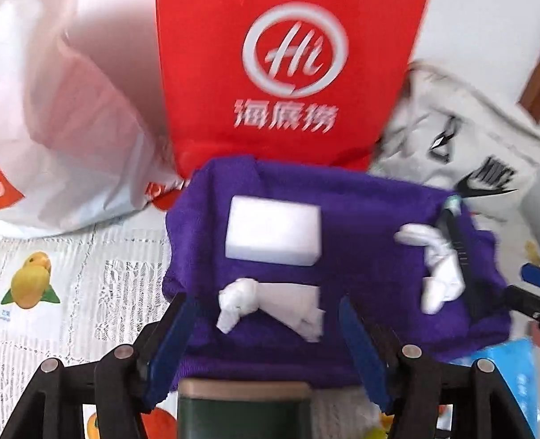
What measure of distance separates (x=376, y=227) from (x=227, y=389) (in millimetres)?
233

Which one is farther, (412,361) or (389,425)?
(389,425)

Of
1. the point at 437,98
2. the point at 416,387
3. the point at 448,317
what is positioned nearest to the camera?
the point at 416,387

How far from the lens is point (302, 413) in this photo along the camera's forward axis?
127mm

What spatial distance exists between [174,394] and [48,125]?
0.22 meters

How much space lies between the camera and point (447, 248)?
244 millimetres

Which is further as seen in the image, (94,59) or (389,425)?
(94,59)

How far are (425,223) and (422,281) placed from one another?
0.277 feet

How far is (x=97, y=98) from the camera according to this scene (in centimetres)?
17.5

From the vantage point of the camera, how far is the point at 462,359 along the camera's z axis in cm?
19.4

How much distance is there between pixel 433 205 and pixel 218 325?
291 mm

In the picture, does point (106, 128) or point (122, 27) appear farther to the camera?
point (122, 27)

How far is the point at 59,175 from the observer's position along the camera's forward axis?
16.3 centimetres

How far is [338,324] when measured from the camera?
22.1 centimetres

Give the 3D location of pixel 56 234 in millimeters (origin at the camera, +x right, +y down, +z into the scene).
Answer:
(-218, 14, 216)

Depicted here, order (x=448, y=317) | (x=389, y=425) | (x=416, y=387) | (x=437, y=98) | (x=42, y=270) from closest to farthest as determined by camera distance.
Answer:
(x=416, y=387), (x=389, y=425), (x=42, y=270), (x=448, y=317), (x=437, y=98)

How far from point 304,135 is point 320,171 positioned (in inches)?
1.78

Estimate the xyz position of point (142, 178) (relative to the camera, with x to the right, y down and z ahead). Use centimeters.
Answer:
(-13.3, -4.3, 26.0)

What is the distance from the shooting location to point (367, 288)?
247 millimetres

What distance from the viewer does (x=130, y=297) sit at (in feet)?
0.70

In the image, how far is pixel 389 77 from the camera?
0.22m

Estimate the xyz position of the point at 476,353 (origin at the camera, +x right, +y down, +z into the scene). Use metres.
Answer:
(0.193, 0.123, 0.177)

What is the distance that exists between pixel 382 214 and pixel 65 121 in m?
0.33
